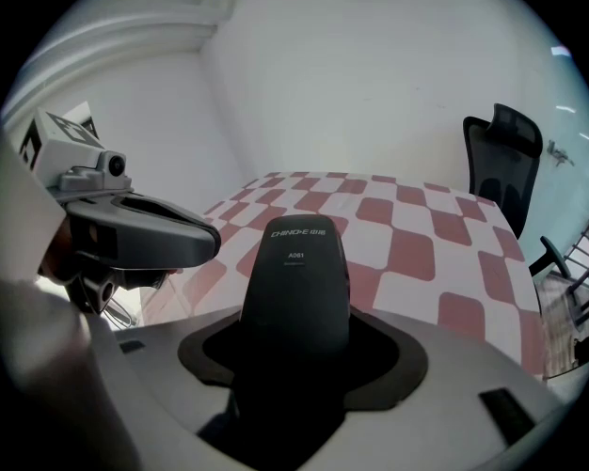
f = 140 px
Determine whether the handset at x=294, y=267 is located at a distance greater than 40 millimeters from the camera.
yes
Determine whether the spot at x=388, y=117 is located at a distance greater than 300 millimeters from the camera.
yes
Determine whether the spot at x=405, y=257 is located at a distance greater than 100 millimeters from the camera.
yes
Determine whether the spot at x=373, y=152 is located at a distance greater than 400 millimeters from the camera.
yes
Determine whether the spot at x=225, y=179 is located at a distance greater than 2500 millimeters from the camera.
no
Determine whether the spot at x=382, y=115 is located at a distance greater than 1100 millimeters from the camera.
no
